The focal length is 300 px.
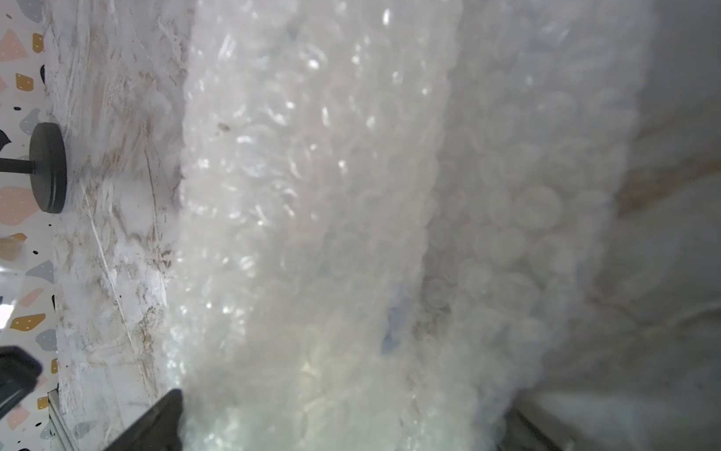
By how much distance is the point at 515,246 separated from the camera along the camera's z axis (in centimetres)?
9.6

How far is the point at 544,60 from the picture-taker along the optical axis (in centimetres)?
9.1

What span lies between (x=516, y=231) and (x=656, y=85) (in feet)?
0.14

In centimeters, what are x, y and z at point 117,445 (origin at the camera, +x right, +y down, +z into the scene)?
(-5.8, 4.9, 6.3)

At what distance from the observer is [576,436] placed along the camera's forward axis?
8.9 cm

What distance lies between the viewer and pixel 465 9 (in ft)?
0.33

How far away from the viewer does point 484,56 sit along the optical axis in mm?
98

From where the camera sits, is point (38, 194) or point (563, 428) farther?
point (38, 194)

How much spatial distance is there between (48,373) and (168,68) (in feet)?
1.99

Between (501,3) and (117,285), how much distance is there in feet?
1.15

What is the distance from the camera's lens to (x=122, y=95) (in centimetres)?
24.3

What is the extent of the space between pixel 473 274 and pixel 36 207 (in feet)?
2.14

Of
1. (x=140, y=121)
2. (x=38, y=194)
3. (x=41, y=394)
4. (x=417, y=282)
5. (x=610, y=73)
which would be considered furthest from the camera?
(x=41, y=394)

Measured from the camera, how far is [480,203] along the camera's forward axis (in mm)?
100

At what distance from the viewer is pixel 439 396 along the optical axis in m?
0.11

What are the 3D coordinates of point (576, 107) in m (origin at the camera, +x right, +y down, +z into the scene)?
(0.058, -0.030, 0.088)

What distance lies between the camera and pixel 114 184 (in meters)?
0.26

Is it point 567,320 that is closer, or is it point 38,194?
point 567,320

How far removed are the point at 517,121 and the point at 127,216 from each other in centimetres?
30.2

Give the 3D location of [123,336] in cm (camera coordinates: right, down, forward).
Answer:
(-23.4, 10.2, 26.5)

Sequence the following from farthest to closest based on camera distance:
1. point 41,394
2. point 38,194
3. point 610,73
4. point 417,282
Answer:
1. point 41,394
2. point 38,194
3. point 417,282
4. point 610,73

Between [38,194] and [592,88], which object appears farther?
[38,194]

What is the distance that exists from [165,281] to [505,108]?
24.1 cm
